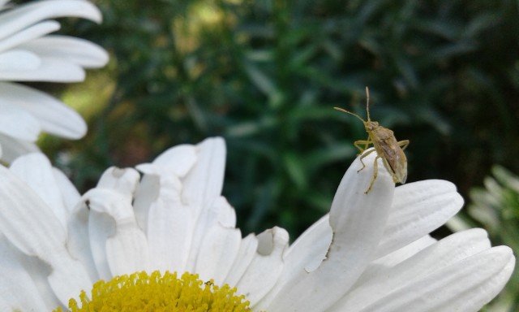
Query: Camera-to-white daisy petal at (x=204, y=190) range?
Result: 0.122 meters.
